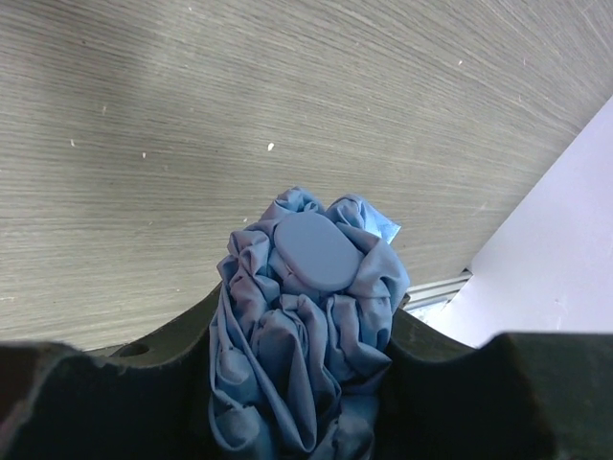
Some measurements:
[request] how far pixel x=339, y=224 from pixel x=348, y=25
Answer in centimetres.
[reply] approx 17.0 cm
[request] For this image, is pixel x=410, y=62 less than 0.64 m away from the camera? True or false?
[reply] True
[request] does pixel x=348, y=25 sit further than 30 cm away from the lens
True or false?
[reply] False
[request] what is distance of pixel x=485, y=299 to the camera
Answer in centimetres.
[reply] Its depth is about 70.0 cm.
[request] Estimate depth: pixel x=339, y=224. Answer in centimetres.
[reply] Depth: 10.1 cm.
